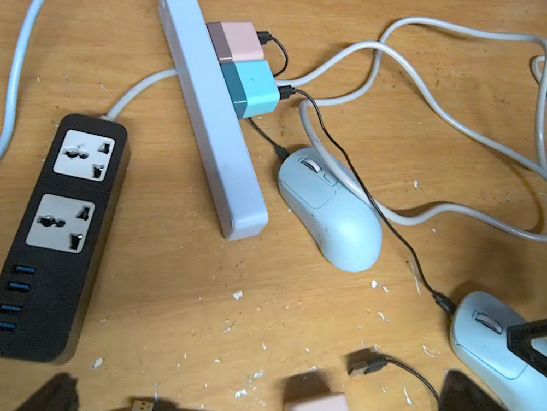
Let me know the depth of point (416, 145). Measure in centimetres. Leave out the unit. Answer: 38.8
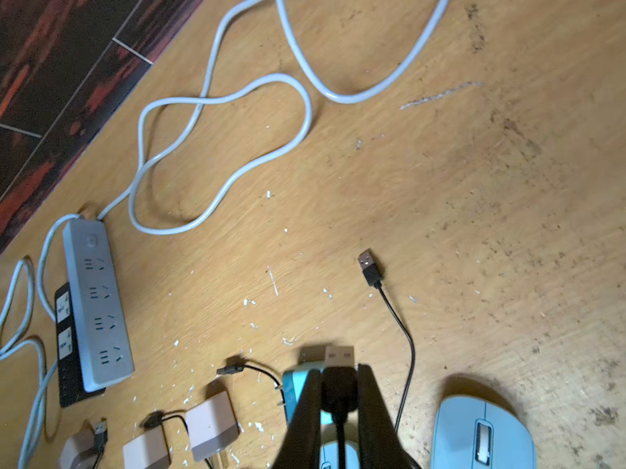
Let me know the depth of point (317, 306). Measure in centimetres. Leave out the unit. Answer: 24.8
